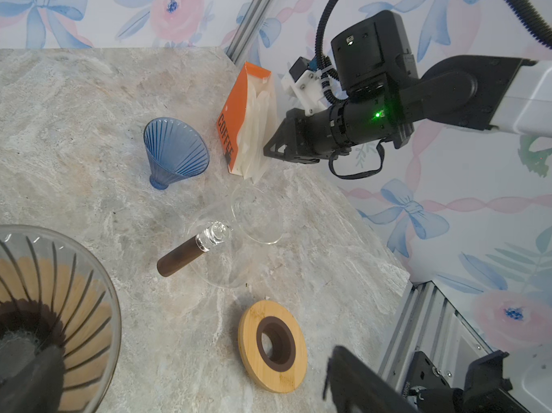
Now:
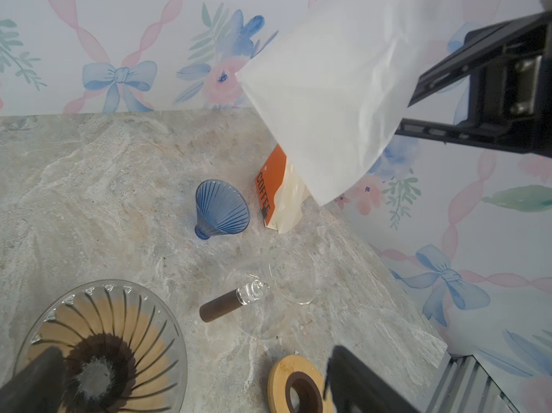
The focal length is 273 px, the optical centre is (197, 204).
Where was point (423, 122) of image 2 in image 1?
moved
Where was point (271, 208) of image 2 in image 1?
[235, 151]
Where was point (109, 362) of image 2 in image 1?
[31, 335]
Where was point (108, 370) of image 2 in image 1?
[32, 344]
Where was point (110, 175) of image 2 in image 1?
[40, 121]
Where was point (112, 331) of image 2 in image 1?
[26, 298]
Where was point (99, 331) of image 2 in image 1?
[6, 300]
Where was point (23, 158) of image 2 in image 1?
out of view
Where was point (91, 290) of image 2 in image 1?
out of view
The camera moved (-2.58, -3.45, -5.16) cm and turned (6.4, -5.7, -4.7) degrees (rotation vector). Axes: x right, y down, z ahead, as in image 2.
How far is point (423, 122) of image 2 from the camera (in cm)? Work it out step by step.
Same point in image 1: it moved, so can't triangulate
Depth ≈ 17.5 cm
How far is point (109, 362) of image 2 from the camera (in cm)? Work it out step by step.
Same point in image 1: (31, 335)
Lens distortion: small, but non-square pixels can throw off triangulation
Depth ≈ 23.9 cm
